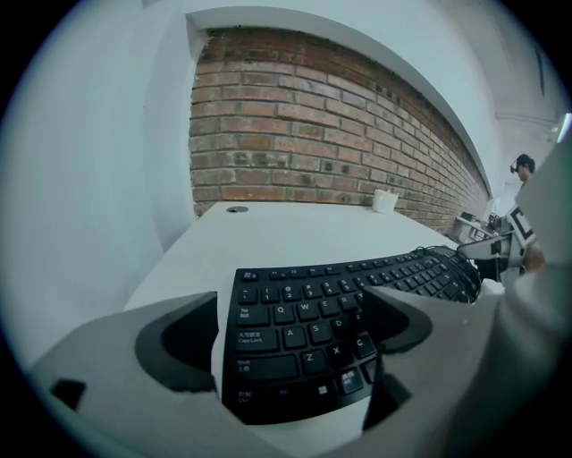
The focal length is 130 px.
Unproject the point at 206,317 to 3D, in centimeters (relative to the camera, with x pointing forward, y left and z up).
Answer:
(7.6, 5.8, -6.3)

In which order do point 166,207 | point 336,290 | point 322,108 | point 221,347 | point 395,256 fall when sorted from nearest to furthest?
point 221,347 < point 336,290 < point 395,256 < point 166,207 < point 322,108

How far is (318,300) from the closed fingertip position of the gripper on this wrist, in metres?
0.02

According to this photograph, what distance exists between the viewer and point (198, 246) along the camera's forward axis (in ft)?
0.67

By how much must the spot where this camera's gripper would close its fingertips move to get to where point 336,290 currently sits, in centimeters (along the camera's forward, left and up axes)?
(0.8, -3.7, -0.6)

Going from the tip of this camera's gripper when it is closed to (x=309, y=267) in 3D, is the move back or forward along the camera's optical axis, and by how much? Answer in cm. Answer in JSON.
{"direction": "forward", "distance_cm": 3.5}

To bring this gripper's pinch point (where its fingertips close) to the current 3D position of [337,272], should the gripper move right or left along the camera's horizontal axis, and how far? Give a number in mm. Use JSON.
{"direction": "right", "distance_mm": 45}

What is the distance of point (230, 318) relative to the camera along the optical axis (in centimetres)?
8.8

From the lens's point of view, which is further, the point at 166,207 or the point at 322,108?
the point at 322,108

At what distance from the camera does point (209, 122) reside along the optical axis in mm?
337

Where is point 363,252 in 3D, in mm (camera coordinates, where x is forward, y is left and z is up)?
(224, -134, -45)

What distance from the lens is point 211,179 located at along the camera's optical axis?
417 mm

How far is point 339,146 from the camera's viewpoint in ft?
1.48

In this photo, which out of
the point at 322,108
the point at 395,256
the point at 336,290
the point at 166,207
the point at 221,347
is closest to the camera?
the point at 221,347

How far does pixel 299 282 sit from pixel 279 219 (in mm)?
227

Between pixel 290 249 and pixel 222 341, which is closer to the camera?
pixel 222 341

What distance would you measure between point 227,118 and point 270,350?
1.796ft

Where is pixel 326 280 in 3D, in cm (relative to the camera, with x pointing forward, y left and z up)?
(13.1, -3.9, -5.4)

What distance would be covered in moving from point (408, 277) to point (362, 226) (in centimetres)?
22.4

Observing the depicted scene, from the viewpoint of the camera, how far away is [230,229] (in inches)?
10.65

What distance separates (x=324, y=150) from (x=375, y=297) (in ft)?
1.64

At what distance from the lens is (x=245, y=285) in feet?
0.38

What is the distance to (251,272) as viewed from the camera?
0.13 m

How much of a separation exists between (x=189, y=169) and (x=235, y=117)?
233mm

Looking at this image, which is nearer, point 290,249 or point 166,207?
point 290,249

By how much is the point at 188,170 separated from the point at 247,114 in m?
0.27

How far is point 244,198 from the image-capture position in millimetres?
468
